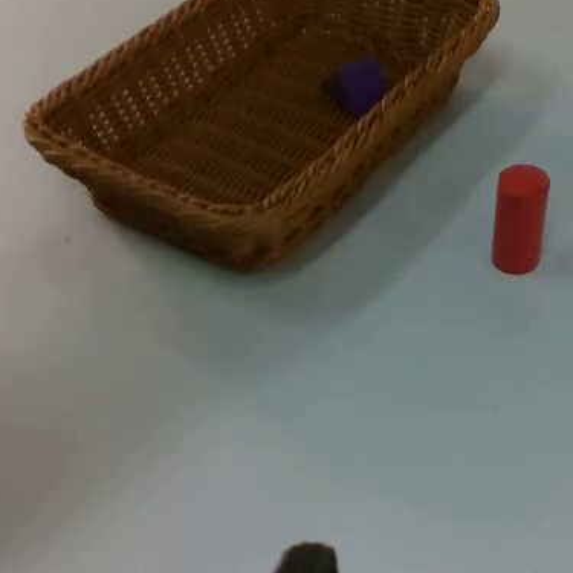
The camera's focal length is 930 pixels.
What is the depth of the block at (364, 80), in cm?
65.3
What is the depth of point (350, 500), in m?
0.460
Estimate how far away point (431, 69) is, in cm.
59.8
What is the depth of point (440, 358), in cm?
51.9
